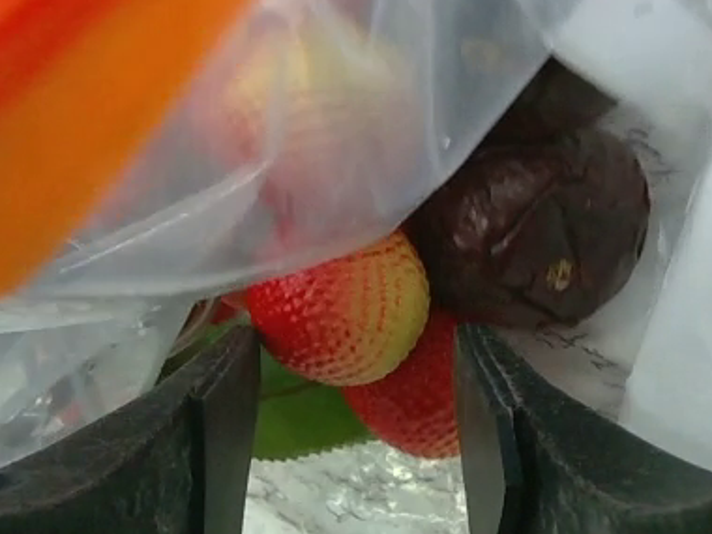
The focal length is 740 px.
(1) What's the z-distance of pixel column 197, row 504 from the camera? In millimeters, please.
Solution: 100
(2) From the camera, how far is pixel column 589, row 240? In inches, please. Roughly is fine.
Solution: 6
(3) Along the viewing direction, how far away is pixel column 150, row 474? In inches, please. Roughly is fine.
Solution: 3
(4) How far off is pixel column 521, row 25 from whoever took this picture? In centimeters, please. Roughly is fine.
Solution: 15
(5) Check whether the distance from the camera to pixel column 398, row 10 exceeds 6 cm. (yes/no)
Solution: yes
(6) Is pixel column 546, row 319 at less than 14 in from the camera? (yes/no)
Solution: yes
